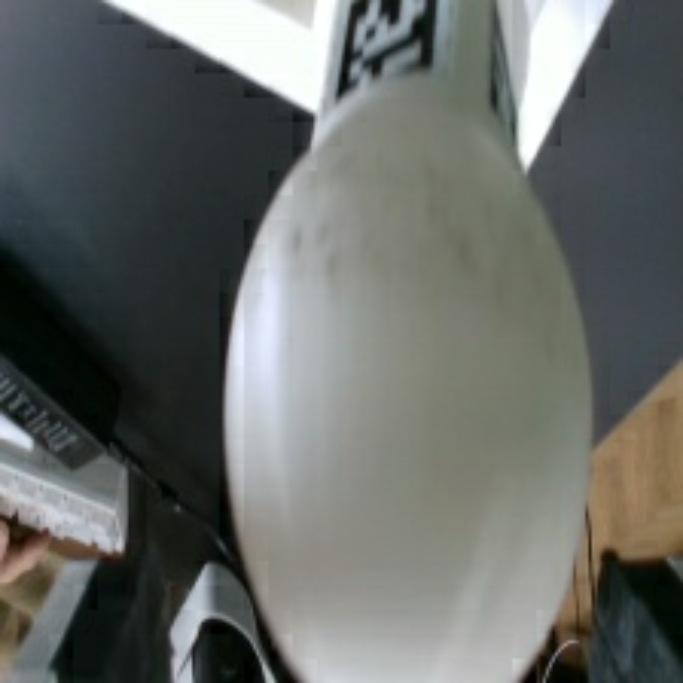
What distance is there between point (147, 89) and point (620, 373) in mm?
284

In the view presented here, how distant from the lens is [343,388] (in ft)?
0.200

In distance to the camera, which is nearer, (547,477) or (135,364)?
(547,477)

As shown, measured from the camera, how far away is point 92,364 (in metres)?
0.361

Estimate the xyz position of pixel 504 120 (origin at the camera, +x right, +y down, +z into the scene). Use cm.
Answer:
(2.9, -2.2, 8.8)

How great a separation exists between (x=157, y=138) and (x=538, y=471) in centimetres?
23.3

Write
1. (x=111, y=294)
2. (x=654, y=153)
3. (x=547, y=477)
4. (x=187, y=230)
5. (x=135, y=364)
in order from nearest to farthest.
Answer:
1. (x=547, y=477)
2. (x=654, y=153)
3. (x=187, y=230)
4. (x=111, y=294)
5. (x=135, y=364)

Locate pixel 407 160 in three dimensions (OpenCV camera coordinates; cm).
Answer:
(0.8, -1.3, 6.4)

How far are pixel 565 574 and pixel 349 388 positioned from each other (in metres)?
0.036

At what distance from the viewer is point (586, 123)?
0.214m

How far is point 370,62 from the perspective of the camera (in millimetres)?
90

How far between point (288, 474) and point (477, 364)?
26mm

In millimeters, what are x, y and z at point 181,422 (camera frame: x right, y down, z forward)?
(-135, 40, 395)

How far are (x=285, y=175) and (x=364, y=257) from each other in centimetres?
19.7

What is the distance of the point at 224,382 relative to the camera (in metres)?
0.358

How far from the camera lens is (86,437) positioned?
0.357 metres

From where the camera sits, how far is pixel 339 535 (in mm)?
63

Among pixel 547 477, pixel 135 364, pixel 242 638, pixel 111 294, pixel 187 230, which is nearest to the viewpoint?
pixel 547 477

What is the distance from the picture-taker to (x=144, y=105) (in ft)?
0.783

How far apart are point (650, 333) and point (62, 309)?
37.6 centimetres

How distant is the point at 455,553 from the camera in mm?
61

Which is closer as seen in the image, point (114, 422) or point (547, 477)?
point (547, 477)

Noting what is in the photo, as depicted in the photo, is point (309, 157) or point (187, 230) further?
point (187, 230)
